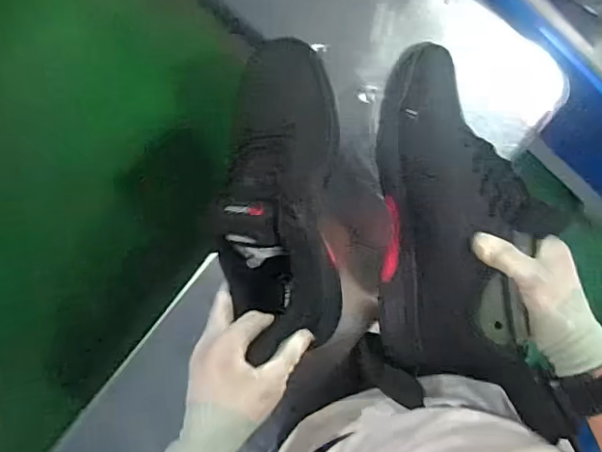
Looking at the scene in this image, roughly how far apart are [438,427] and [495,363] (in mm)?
83

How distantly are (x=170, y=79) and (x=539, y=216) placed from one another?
974mm

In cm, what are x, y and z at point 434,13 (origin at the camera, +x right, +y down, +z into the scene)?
(18.2, -28.7, 72.2)

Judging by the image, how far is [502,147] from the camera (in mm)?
732

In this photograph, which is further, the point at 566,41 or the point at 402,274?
the point at 566,41

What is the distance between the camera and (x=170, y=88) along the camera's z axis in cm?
79.5

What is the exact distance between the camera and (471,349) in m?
0.505

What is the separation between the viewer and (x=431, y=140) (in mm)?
509

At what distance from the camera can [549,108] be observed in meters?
0.731

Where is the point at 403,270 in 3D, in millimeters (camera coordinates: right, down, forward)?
(101, 44, 526)

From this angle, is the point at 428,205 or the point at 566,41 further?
the point at 566,41

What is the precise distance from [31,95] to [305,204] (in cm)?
48.6

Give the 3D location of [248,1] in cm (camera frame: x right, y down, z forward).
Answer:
(-7.6, -33.2, 82.5)

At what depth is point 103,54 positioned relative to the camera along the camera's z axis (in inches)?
31.13

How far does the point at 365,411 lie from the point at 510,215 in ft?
0.809

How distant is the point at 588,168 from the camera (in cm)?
113.1

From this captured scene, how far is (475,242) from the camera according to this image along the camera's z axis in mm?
478

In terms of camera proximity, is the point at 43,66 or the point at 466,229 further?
the point at 43,66

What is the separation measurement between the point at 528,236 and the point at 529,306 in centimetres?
6.7

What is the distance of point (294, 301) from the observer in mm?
520

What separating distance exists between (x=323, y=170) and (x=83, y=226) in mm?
438
